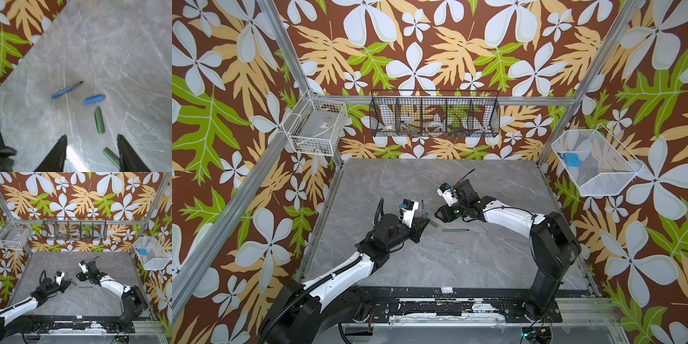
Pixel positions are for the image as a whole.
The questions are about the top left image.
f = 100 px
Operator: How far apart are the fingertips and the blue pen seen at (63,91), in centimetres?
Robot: 23.9
